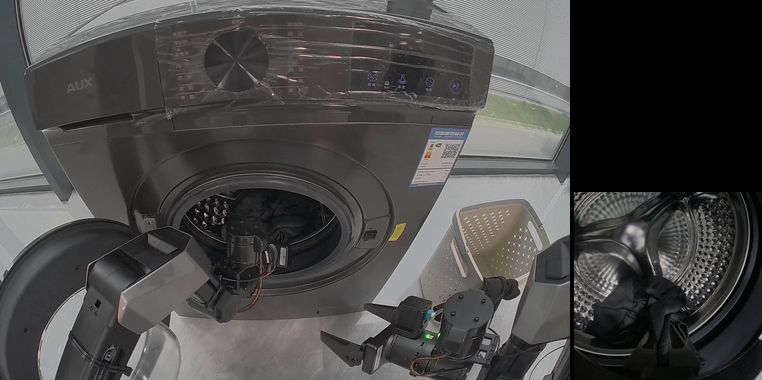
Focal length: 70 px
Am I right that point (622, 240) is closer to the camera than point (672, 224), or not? yep
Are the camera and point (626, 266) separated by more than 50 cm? nope
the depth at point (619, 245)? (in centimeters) 15.6
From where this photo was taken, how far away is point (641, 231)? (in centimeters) 16.0
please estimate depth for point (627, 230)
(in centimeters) 14.3
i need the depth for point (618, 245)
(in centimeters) 15.6
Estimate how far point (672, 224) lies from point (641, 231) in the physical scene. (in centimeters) 12.5
